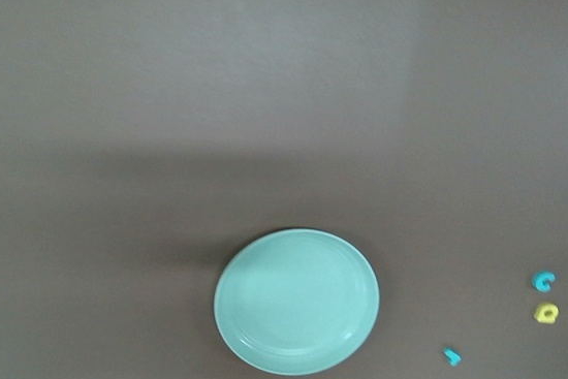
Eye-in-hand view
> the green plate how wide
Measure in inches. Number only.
7.8
